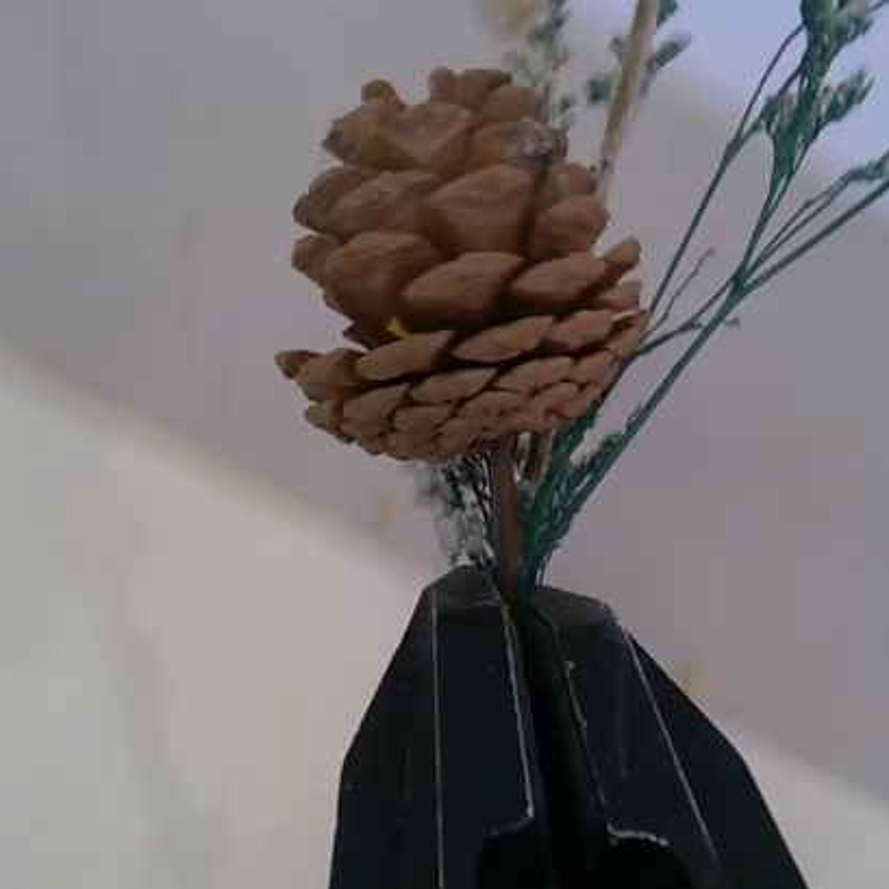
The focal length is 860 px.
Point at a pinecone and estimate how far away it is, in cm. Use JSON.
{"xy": [455, 222], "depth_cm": 8.4}
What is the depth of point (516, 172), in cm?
8.5
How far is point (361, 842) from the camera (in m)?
0.062
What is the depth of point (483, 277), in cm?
8.2
